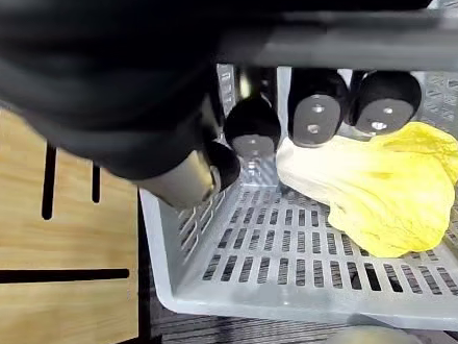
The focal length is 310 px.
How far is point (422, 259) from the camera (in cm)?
29.1
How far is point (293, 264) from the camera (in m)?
0.277
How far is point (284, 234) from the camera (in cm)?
31.4
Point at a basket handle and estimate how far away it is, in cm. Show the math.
Pixel: (426, 43)
Edge pixels: (405, 70), (407, 12)
Apparent size = sqrt((407 - 405)**2 + (70 - 12)**2) = 58 px
Physical size ~ 1.2 cm
Distance = focal length * physical size / apparent size = 310 * 1.2 / 58 = 6.4 cm
